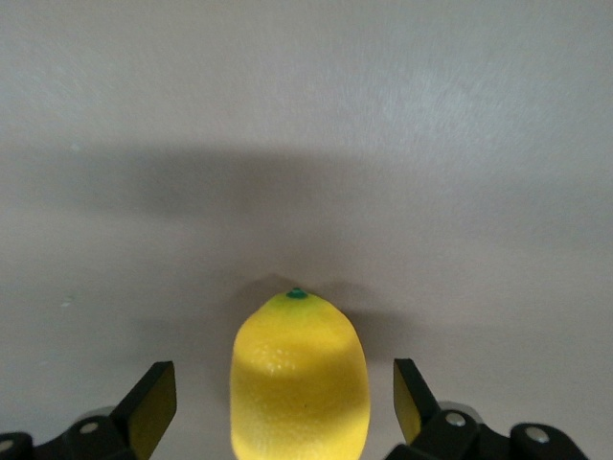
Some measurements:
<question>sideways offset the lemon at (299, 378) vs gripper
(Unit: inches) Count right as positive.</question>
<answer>0.3</answer>
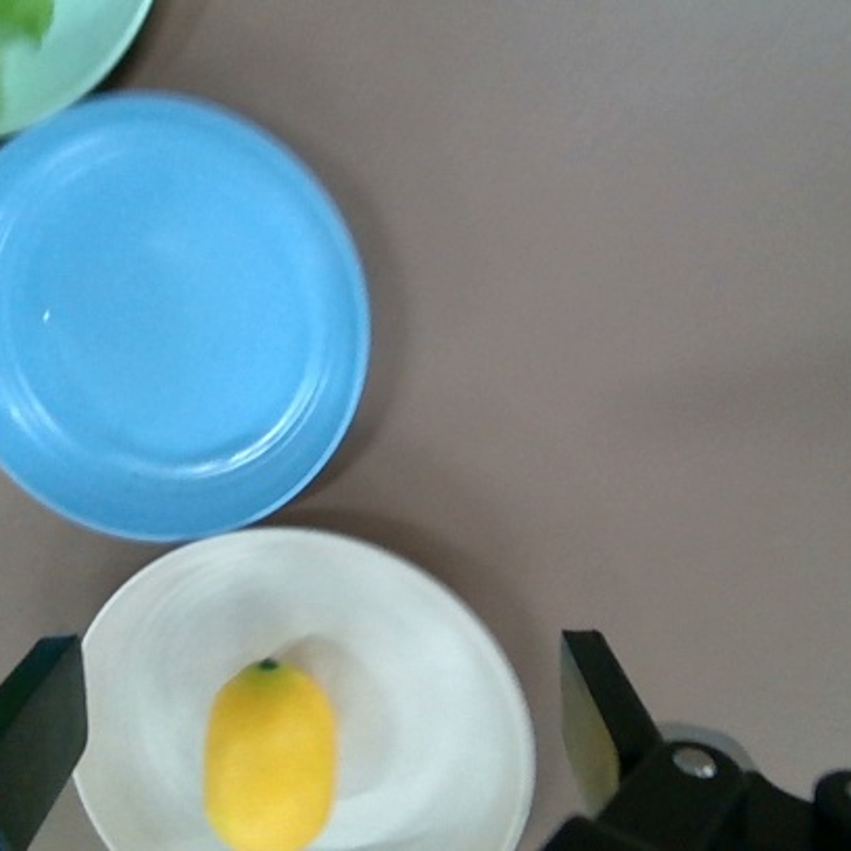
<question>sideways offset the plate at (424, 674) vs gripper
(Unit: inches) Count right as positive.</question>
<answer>1.4</answer>
